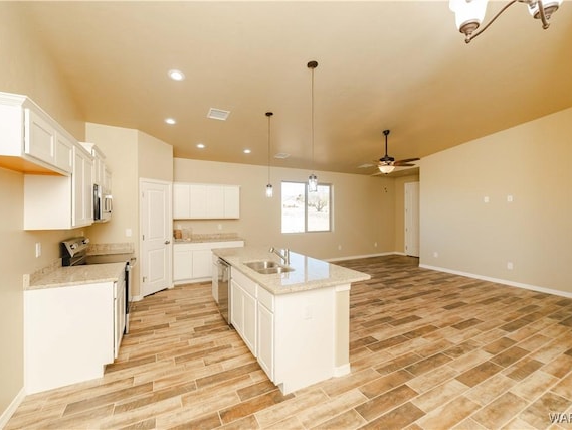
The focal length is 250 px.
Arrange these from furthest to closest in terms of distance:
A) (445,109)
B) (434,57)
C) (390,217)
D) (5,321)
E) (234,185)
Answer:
1. (390,217)
2. (234,185)
3. (445,109)
4. (434,57)
5. (5,321)

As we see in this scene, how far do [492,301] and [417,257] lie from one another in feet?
13.2

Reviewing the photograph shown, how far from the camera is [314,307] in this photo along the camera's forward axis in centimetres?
215

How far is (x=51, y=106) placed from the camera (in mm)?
2604

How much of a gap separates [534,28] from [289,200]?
5.42 metres

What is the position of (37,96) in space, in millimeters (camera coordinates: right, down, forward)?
(-2354, -1122, 2303)

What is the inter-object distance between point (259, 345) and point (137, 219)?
3.27 meters

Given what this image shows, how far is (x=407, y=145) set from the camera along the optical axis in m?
5.66

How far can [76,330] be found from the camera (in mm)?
2158

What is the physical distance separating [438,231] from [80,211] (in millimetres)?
7156

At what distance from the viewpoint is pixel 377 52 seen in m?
2.66

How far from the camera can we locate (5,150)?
1412mm

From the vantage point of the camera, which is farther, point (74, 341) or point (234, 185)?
point (234, 185)

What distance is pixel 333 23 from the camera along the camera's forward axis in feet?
7.37

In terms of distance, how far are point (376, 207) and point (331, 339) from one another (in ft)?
22.7

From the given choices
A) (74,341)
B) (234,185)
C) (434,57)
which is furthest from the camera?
(234,185)

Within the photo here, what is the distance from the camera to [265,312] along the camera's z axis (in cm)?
217

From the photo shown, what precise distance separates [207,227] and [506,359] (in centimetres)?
544

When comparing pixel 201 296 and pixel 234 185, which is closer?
pixel 201 296

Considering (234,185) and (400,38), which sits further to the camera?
(234,185)

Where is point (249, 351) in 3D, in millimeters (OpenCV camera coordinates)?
(-399, 1500, 2688)

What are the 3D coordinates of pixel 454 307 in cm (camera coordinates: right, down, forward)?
(267, 147, 392)

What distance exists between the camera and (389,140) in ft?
17.3
